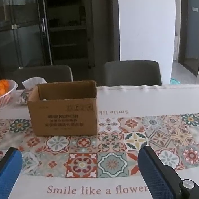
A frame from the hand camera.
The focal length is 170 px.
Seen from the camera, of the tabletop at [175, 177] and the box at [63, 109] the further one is the box.
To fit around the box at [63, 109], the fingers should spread 230 millimeters.
